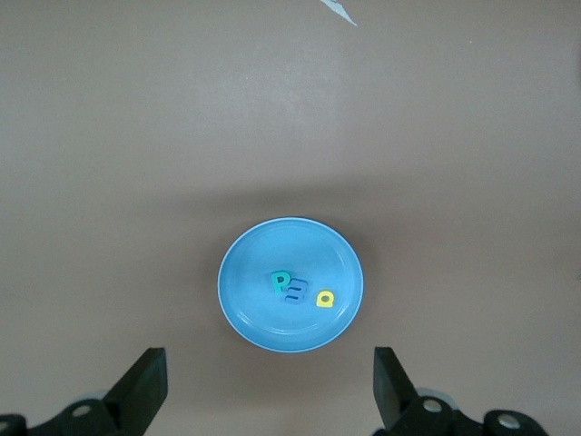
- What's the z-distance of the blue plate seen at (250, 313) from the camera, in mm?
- 501 mm
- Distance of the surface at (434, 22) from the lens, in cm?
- 42.9 cm
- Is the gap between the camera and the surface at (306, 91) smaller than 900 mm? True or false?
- true
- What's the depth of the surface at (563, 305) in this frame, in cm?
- 52.4 cm
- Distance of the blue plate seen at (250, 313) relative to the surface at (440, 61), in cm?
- 41.9 cm
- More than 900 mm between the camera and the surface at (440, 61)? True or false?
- false
